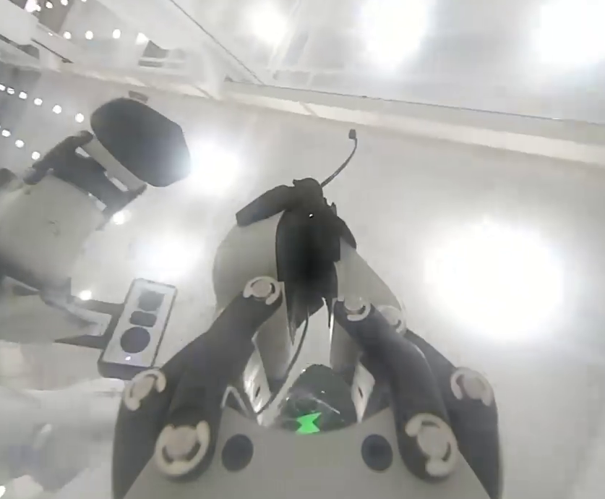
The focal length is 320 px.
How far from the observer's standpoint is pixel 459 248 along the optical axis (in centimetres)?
518.7

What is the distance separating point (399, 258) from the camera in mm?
5673

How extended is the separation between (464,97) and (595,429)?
4.992 metres

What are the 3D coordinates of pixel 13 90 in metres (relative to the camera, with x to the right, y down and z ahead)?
(-5.846, -3.288, 6.518)

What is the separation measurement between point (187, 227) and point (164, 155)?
23.929 feet

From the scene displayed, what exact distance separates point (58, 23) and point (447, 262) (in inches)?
334.65

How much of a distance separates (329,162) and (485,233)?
304.6cm

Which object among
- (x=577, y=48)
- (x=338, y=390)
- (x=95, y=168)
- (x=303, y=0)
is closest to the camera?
(x=95, y=168)

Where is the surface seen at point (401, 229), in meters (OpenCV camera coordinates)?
(1.785, -0.396, 5.636)

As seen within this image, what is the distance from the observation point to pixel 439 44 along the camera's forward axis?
481.2cm

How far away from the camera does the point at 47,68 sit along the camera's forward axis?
653.1 cm

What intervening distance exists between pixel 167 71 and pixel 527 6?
701.6cm

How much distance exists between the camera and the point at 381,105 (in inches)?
202.44

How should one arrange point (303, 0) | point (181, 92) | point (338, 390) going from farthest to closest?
point (181, 92), point (303, 0), point (338, 390)

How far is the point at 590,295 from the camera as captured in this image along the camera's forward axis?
4.387 meters

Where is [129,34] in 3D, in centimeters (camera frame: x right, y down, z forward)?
(-389.2, -489.9, 701.9)

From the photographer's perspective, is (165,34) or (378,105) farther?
(165,34)

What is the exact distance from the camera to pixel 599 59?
12.485ft

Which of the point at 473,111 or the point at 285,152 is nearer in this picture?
the point at 473,111

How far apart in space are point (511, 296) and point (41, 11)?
9.521 metres

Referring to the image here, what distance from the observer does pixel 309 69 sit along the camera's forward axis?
20.537 ft

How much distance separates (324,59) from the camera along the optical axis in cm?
600.8

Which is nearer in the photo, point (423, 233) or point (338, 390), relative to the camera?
point (338, 390)
